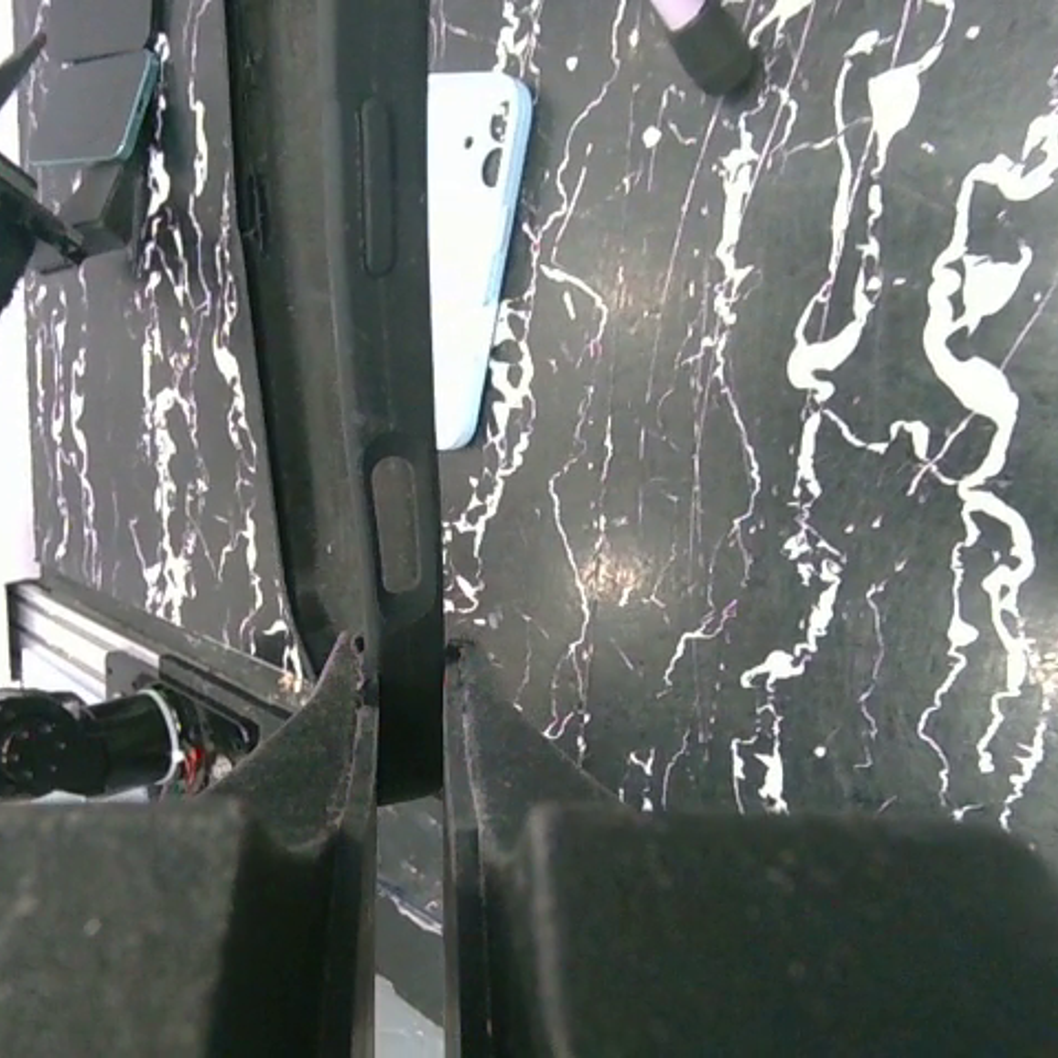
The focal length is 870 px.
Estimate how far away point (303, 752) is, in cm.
9.1
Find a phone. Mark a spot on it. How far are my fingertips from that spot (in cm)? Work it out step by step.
Where the fingertips would meet: pixel (417, 652), depth ≈ 14.9 cm
Phone: pixel (481, 111), depth ≈ 35.2 cm
Ahead = object depth - fingertip depth = 35.2 - 14.9 = 20.3 cm
Right of the fingertips ≈ 2.4 cm
Down from the fingertips ≈ -19.4 cm
Total distance = sqrt(ahead^2 + right^2 + down^2) = sqrt(20.3^2 + 2.4^2 + (-19.4)^2) = 28.2 cm
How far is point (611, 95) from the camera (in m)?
0.311
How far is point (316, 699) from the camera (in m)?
0.108
